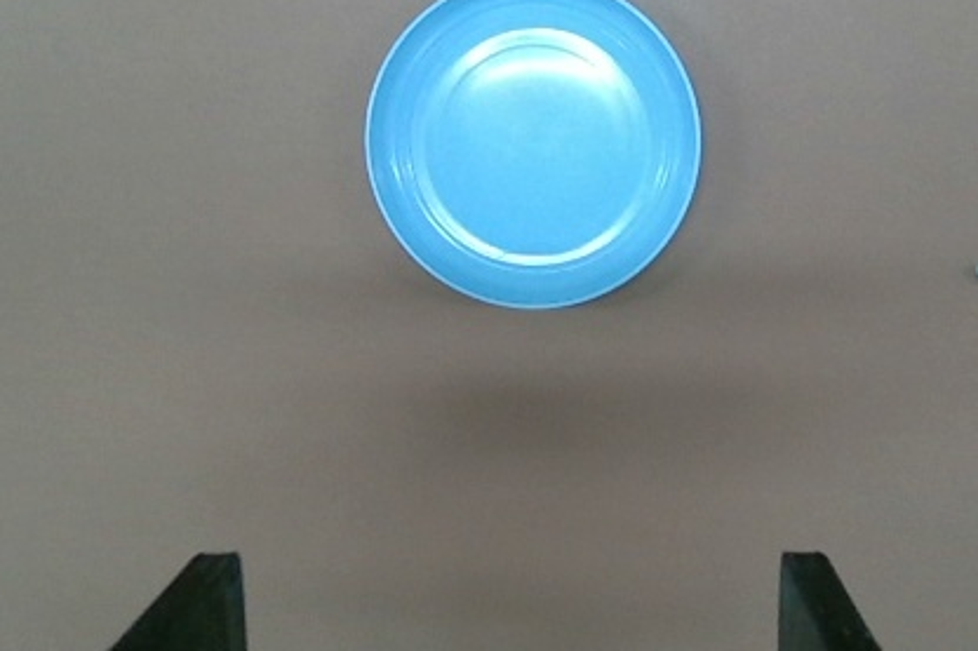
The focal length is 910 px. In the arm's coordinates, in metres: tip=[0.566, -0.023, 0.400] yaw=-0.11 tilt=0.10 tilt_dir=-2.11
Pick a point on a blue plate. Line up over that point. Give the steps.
Blue plate: pixel (534, 118)
Going straight down, the gripper lands at: (582, 214)
Error right in the image ≈ -0.027 m
Error up in the image ≈ 0.058 m
Image right, in the arm's axes = (cos(yaw), sin(yaw)) = (cos(-0.11), sin(-0.11)) = (0.994, -0.110)
Image up, in the arm's axes = (-sin(yaw), cos(yaw)) = (0.110, 0.994)
Move = error right · image right + error up · image up = -0.027 · (0.994, -0.110) + 0.058 · (0.110, 0.994) = (-0.020, 0.061) m
New position = tip + move = (0.566, -0.023) + (-0.020, 0.061) = (0.546, 0.038) m
Length of the move = √((-0.020)² + 0.061²) = 0.064 m
Lined up already (within 0.02 m)? 0.064 ≥ 0.02, so no
